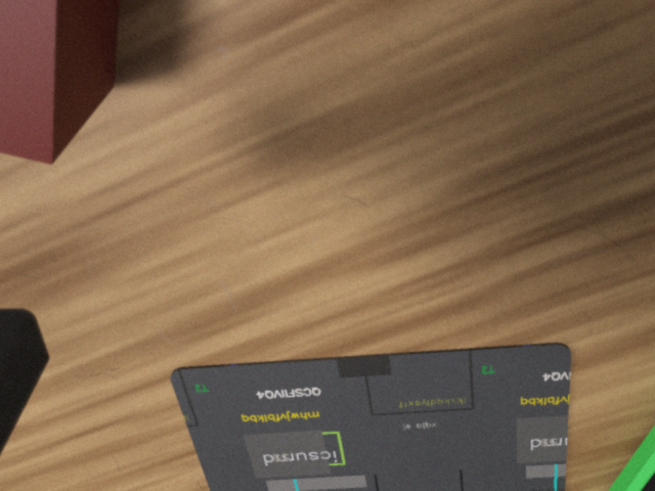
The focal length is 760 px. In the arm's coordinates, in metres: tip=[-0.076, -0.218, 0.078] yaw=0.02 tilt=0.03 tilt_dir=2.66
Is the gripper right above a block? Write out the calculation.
Block: pixel (32, 72)
Where the gripper would land: (388, 154)
Offset right in the picture ≈ -0.045 m
Offset up in the picture ≈ 0.026 m
Picture right, in the arm's axes = (cos(yaw), sin(yaw)) = (cos(0.02), sin(0.02)) = (1.000, 0.020)
Picture up, in the arm's axes = (-sin(yaw), cos(yaw)) = (-0.020, 1.000)
Move = offset right × picture right + offset up × picture up = -0.045 × (1.000, 0.020) + 0.026 × (-0.020, 1.000) = (-0.046, 0.025) m
Goal = tip + move = (-0.076, -0.218) + (-0.046, 0.025) = (-0.122, -0.193) m
Distance to move = √((-0.046)² + 0.025²) = 0.052 m
Lined up (within 0.02 m)? 0.052 ≥ 0.02, so no
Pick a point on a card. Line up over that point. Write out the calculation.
Card: pixel (384, 420)
Where the gripper would land: (388, 154)
Offset right in the picture ≈ 0.000 m
Offset up in the picture ≈ -0.067 m
Picture right, in the arm's axes = (cos(yaw), sin(yaw)) = (cos(0.02), sin(0.02)) = (1.000, 0.020)
Picture up, in the arm's axes = (-sin(yaw), cos(yaw)) = (-0.020, 1.000)
Move = offset right × picture right + offset up × picture up = 0.000 × (1.000, 0.020) + (-0.067) × (-0.020, 1.000) = (0.001, -0.067) m
Goal = tip + move = (-0.076, -0.218) + (0.001, -0.067) = (-0.075, -0.285) m
Distance to move = √(0.001² + (-0.067)²) = 0.067 m
Lined up to begin with (within 0.02 m)? 0.067 ≥ 0.02, so no
